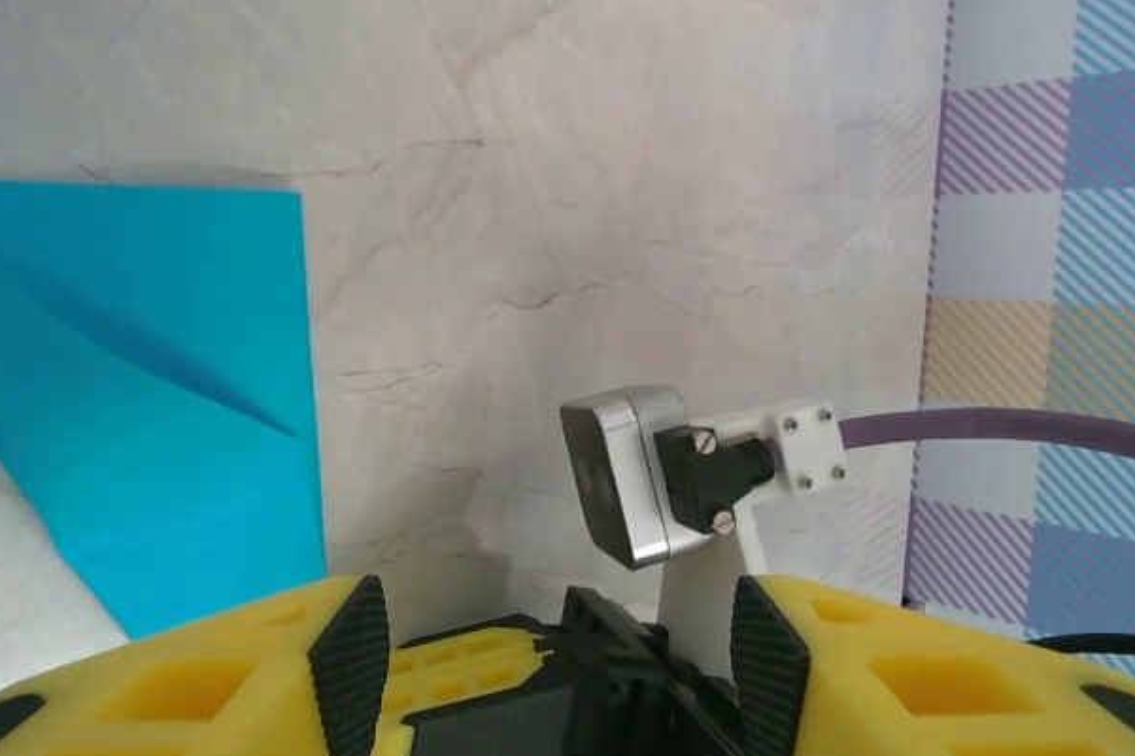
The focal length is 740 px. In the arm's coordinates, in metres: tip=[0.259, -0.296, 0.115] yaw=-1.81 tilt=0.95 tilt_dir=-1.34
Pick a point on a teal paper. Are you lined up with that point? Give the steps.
Teal paper: pixel (136, 388)
Going straight down, the gripper lands at: (189, 482)
Error right in the picture ≈ -0.010 m
Error up in the picture ≈ 0.021 m
Picture right, in the arm's axes = (cos(yaw), sin(yaw)) = (cos(-1.81), sin(-1.81)) = (-0.237, -0.972)
Picture up, in the arm's axes = (-sin(yaw), cos(yaw)) = (0.972, -0.237)
Move = error right · picture right + error up · picture up = -0.010 · (-0.237, -0.972) + 0.021 · (0.972, -0.237) = (0.023, 0.005) m
Target = tip + move = (0.259, -0.296) + (0.023, 0.005) = (0.282, -0.291) m
Distance to move = √(0.023² + 0.005²) = 0.024 m
Lined up (within 0.02 m)? 0.024 ≥ 0.02, so no
